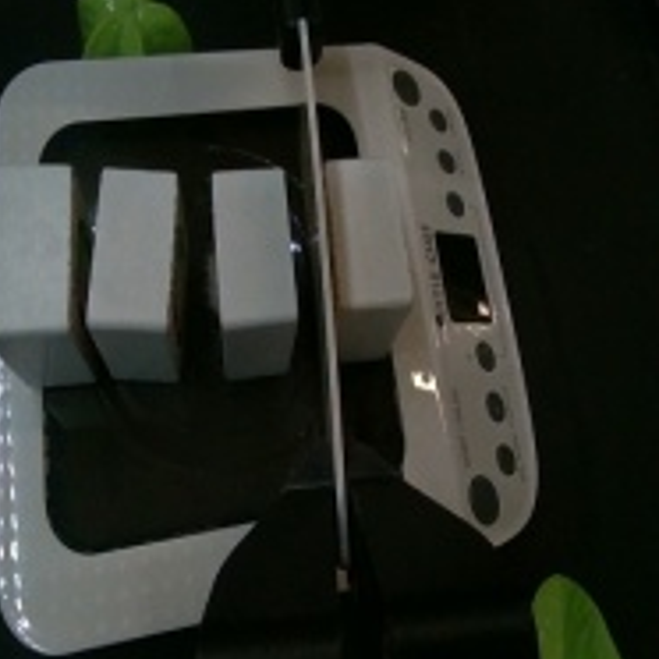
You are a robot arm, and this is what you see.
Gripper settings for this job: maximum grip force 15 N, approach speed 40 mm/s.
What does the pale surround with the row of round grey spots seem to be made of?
It seems to be made of smooth, glossy plastic.
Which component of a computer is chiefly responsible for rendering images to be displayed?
The graphics processing unit
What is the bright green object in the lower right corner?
It appears to be a leaf.
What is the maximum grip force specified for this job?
The maximum grip force is 15 N.
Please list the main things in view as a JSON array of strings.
["white appliance with a control panel", "white blocks", "thin upright strip", "green leaves"]
What depth does the camera see the surface at x=434, y=267 at? Measure in centimetres. Round it.
20
